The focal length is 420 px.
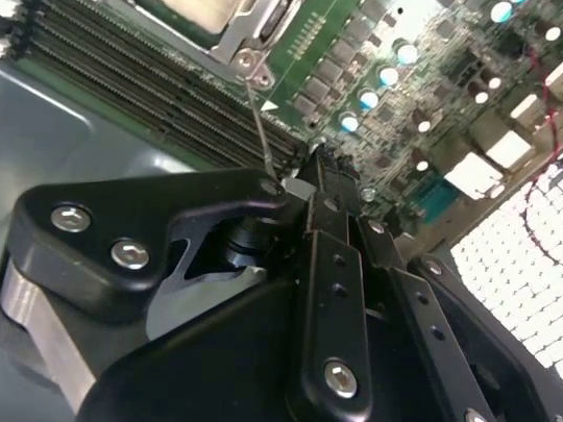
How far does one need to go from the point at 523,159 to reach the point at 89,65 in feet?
0.67

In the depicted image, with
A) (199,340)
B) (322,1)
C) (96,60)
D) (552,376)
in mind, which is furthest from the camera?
(96,60)

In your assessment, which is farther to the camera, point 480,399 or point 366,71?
point 366,71

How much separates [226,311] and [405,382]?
0.115ft

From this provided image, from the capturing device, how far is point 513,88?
187 millimetres

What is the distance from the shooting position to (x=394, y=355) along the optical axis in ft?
0.27

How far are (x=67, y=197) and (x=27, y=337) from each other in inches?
1.05

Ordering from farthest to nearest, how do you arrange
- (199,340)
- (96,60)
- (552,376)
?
(96,60) > (552,376) > (199,340)

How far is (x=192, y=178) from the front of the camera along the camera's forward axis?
99 mm

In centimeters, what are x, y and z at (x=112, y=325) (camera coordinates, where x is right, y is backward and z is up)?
(-2.8, -7.0, -1.9)

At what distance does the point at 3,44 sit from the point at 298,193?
0.15 metres

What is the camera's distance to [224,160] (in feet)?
0.73

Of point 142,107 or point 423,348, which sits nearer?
point 423,348

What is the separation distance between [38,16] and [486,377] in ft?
0.70

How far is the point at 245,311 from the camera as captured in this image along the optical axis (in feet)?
0.25

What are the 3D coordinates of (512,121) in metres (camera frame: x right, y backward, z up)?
(0.105, -0.181, 0.041)

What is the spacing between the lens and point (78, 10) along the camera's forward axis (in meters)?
0.18

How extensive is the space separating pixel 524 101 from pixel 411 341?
0.15 metres

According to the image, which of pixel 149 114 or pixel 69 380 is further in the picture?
pixel 149 114

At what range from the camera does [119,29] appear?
7.27 inches

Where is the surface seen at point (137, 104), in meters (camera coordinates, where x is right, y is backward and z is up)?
(-0.071, -0.205, 0.053)

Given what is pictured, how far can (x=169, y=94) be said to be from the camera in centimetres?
20.1

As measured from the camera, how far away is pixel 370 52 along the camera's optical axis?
184 millimetres
